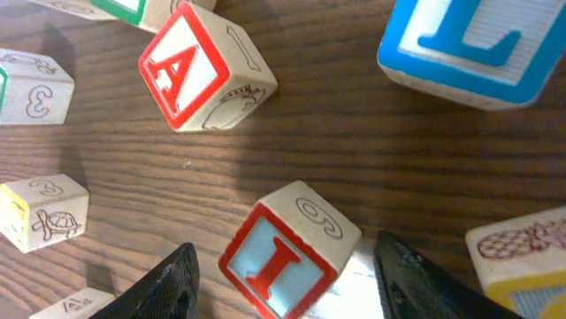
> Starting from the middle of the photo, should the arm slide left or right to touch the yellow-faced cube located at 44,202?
left
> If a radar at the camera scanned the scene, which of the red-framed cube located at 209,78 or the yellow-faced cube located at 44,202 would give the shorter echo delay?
the red-framed cube
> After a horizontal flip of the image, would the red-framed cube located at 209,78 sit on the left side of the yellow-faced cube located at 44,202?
yes
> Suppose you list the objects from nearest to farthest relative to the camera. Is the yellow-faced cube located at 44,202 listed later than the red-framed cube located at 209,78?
yes
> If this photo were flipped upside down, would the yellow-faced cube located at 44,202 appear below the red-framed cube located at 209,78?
no
